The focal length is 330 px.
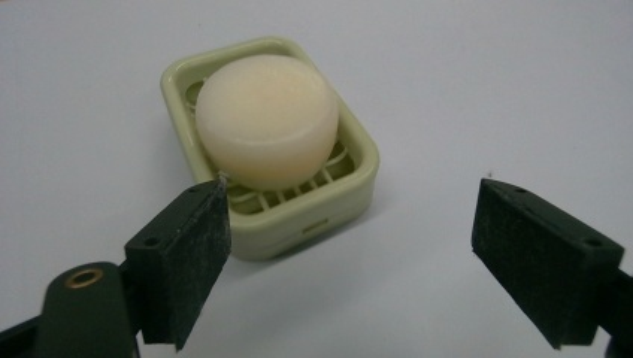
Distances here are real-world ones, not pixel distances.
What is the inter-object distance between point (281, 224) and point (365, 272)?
0.049 m

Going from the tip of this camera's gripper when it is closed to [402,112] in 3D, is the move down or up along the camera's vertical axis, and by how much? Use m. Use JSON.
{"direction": "up", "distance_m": 0.052}

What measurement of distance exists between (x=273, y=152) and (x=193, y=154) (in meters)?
0.042

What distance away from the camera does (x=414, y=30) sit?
26.7 centimetres

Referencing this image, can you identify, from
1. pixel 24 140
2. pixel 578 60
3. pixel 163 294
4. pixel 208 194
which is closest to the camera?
pixel 163 294

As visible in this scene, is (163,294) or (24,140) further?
(24,140)

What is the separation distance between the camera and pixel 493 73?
24.0cm

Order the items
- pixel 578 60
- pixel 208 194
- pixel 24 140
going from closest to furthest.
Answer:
1. pixel 208 194
2. pixel 24 140
3. pixel 578 60

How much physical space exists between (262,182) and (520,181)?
0.487 feet

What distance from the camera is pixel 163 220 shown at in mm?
75

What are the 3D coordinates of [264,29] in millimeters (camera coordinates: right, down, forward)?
(-42, -122, 262)

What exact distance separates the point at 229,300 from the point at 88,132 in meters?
0.141

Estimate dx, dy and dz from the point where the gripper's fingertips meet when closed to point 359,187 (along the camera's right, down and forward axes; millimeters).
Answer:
(10, -4, 34)

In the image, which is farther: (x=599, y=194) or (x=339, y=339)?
(x=599, y=194)

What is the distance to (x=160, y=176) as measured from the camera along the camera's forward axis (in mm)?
182

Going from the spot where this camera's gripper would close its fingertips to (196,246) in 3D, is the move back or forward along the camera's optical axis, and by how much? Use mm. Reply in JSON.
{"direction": "back", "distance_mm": 37}

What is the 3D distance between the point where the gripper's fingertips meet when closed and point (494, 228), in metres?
0.047

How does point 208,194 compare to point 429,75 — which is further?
point 429,75

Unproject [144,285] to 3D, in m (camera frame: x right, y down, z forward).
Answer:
(-0.036, 0.022, 0.066)

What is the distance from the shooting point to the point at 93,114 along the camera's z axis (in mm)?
206

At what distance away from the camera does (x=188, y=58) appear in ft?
0.622

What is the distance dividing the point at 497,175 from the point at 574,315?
13.7 centimetres

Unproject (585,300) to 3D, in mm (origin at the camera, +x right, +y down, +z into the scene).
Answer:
(55, 25, 65)

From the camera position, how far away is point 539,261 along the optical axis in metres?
0.073

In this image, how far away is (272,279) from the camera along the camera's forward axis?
0.498 ft

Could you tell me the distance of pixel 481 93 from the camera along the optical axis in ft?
0.747

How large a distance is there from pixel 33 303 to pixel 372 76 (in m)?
0.229
